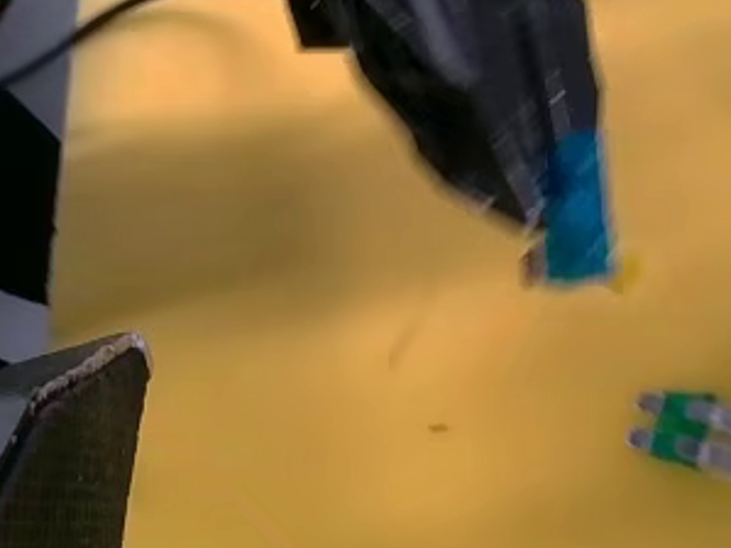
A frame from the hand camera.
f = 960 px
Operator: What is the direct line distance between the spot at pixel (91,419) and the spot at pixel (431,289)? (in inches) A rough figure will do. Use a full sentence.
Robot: From the spot at pixel (91,419) to the spot at pixel (431,289) it is 8 inches.
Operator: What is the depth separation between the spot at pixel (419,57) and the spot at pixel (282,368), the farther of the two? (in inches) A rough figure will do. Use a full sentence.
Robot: The distance from the camera to the spot at pixel (282,368) minus the distance to the spot at pixel (419,57) comes out to 5 inches.
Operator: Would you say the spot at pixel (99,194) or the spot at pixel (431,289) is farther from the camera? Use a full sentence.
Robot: Measured from the camera, the farther of the spot at pixel (99,194) and the spot at pixel (431,289) is the spot at pixel (99,194).
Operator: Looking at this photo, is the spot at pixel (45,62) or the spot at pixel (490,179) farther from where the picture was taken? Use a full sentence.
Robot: As for the spot at pixel (45,62) and the spot at pixel (490,179), the farther away is the spot at pixel (45,62).
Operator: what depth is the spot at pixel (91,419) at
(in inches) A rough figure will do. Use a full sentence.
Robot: Looking through the camera, the spot at pixel (91,419) is about 3 inches away.
